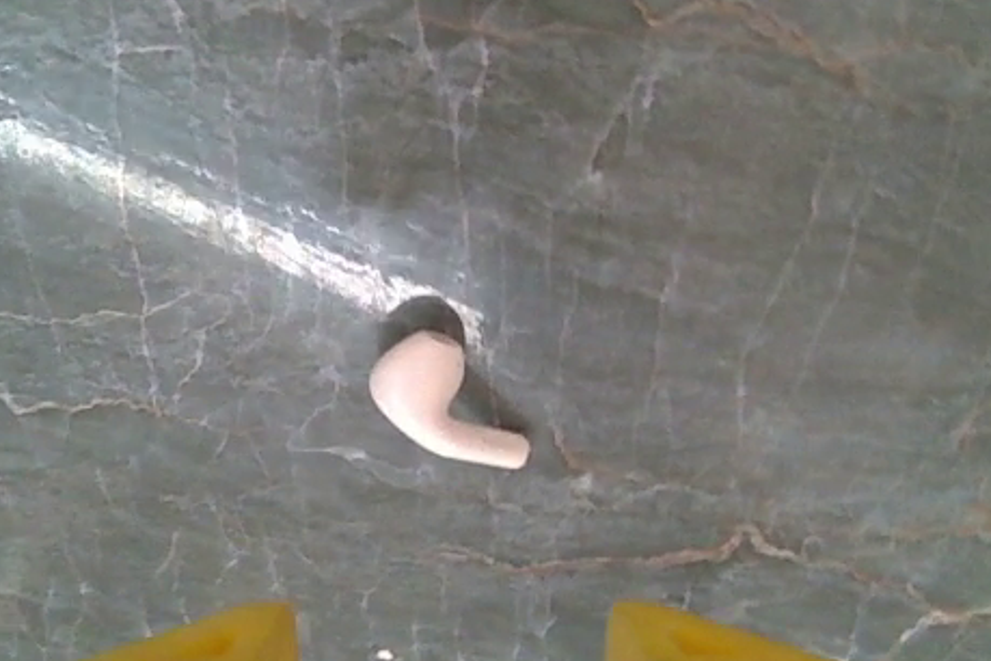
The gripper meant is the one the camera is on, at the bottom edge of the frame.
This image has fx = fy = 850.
Input: How much left-right adjustment before the fingers are lined up with the pale pink-white earbud? I need it in centimeters.
Output: left by 0.6
Input: How far does the hand need to go straight ahead to be even with the pale pink-white earbud? I need it in centimeters. Leave out the unit.
Output: 4.9
